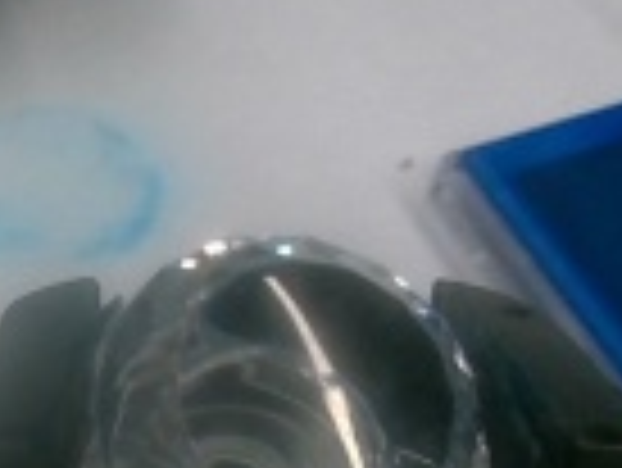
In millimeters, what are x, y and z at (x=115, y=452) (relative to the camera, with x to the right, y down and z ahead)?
(-17, 19, 82)

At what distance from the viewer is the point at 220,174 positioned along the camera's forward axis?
0.229 meters

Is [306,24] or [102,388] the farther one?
[306,24]

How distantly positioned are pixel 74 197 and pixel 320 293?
138mm

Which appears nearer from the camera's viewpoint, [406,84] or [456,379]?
[456,379]

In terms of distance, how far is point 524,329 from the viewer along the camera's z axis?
9.5cm

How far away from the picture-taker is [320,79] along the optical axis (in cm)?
25.5

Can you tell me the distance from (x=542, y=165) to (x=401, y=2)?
7.4cm

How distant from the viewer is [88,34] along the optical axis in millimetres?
251

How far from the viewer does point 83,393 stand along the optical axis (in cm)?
8.5

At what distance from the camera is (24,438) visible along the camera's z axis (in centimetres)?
7.3

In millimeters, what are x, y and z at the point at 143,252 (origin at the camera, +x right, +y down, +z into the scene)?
(-36, 4, 211)

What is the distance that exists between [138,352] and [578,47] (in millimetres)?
218

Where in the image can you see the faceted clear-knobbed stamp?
[279, 452]

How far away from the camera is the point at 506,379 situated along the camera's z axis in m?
0.087

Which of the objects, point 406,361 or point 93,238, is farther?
point 93,238

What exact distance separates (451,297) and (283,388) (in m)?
0.025

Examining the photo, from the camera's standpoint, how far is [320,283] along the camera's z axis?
91mm
